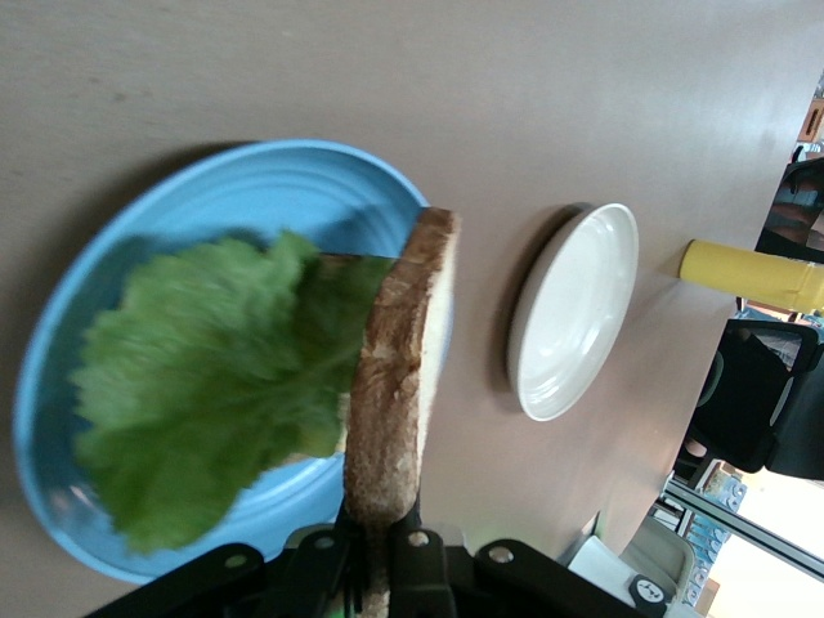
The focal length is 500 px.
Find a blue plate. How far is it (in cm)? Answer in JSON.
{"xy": [327, 192], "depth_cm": 21.5}
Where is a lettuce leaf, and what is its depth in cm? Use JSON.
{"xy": [215, 374], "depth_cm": 17.6}
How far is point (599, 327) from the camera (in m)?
0.51
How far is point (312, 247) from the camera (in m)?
0.20
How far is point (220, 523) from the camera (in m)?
0.18
